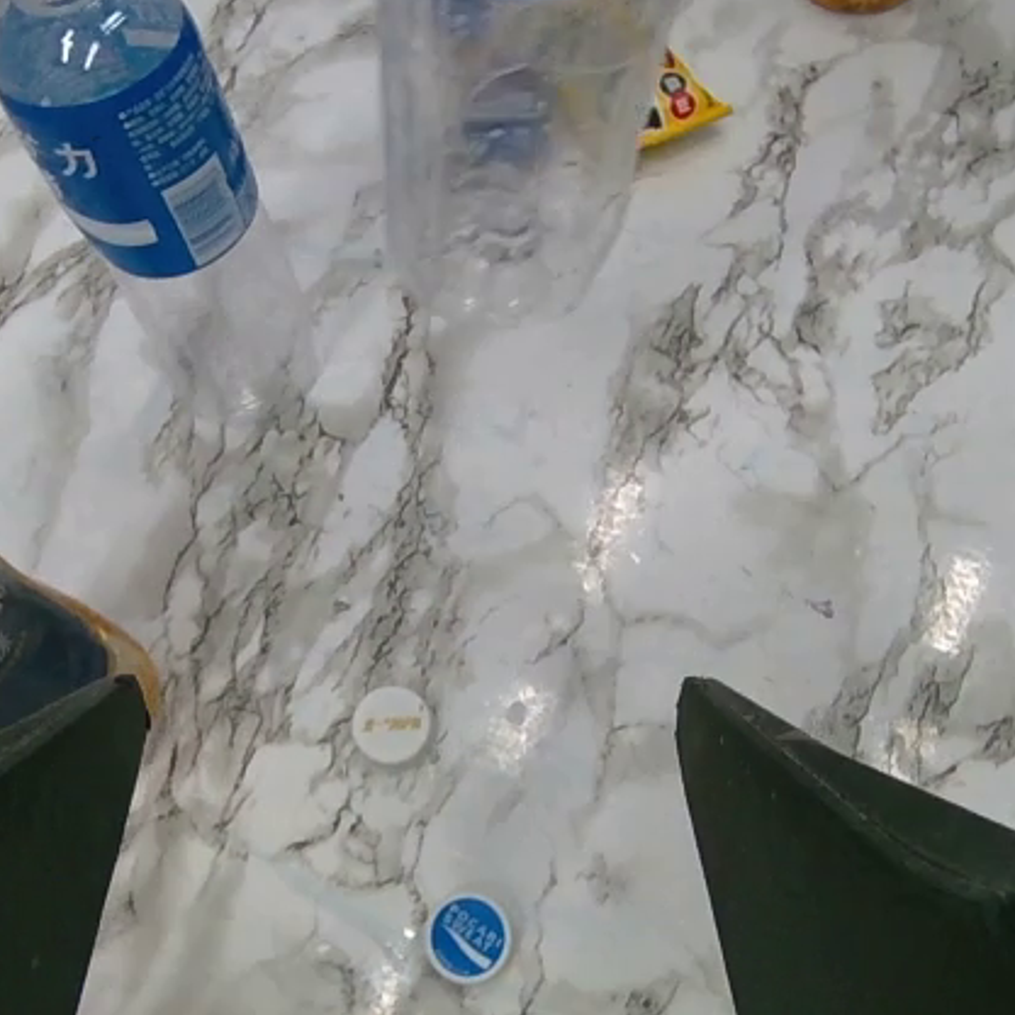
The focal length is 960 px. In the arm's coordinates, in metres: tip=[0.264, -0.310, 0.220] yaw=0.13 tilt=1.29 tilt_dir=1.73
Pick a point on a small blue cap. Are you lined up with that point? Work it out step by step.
Small blue cap: at (470, 933)
Spot straight below the gripper: (486, 868)
Offset right in the image ≈ -0.005 m
Offset up in the image ≈ -0.023 m
Image right, in the arm's axes = (cos(yaw), sin(yaw)) = (cos(0.13), sin(0.13)) = (0.992, 0.130)
Image up, in the arm's axes = (-sin(yaw), cos(yaw)) = (-0.130, 0.992)
Move = offset right × image right + offset up × image up = -0.005 × (0.992, 0.130) + (-0.023) × (-0.130, 0.992) = (-0.002, -0.023) m
Goal = tip + move = (0.264, -0.310) + (-0.002, -0.023) = (0.262, -0.333) m
Distance to move = √((-0.002)² + (-0.023)²) = 0.023 m
Lined up (within 0.02 m)? 0.023 ≥ 0.02, so no
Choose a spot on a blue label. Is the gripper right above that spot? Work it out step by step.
Blue label: at (144, 166)
Spot straight below the gripper: (486, 868)
Offset right in the image ≈ -0.089 m
Offset up in the image ≈ 0.182 m
Image right, in the arm's axes = (cos(yaw), sin(yaw)) = (cos(0.13), sin(0.13)) = (0.992, 0.130)
Image up, in the arm's axes = (-sin(yaw), cos(yaw)) = (-0.130, 0.992)
Move = offset right × image right + offset up × image up = -0.089 × (0.992, 0.130) + 0.182 × (-0.130, 0.992) = (-0.112, 0.169) m
Goal = tip + move = (0.264, -0.310) + (-0.112, 0.169) = (0.152, -0.141) m
Distance to move = √((-0.112)² + 0.169²) = 0.203 m
Lined up (within 0.02 m)? 0.203 ≥ 0.02, so no
